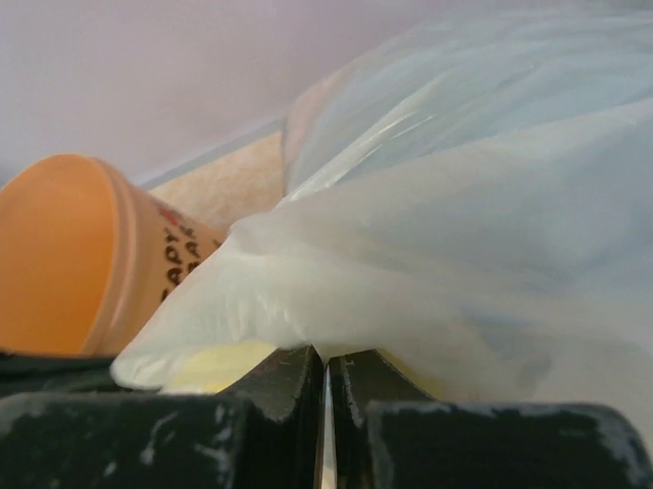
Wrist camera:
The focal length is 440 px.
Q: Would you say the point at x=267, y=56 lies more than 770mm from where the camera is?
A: No.
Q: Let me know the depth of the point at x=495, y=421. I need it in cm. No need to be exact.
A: 3cm.
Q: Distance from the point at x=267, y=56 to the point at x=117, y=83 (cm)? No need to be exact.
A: 20cm.
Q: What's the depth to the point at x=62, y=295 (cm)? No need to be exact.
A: 48cm.
